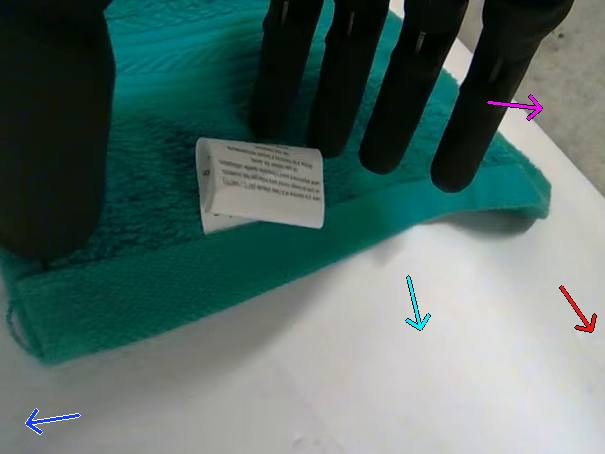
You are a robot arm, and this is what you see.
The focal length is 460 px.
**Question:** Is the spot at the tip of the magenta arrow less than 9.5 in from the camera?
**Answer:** No

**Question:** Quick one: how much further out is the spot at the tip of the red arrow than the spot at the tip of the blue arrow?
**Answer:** Roughly 6.6 in

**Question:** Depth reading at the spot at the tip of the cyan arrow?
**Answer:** Roughly 6.7 in

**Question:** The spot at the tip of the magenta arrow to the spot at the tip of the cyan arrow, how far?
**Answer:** Roughly 19.0 in

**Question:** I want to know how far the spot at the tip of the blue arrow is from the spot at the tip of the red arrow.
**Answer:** Roughly 10.8 in

